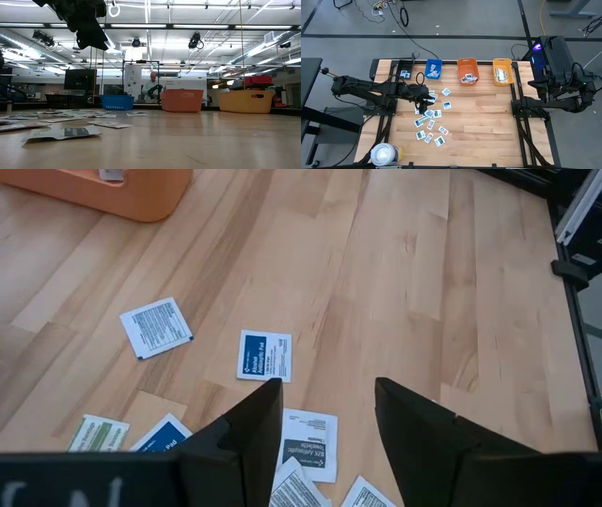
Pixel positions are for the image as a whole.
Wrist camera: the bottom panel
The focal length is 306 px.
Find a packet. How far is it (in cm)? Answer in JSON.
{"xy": [265, 355], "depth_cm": 28.9}
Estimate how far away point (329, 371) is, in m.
0.298
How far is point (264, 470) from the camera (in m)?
0.077
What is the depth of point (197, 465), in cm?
4.1
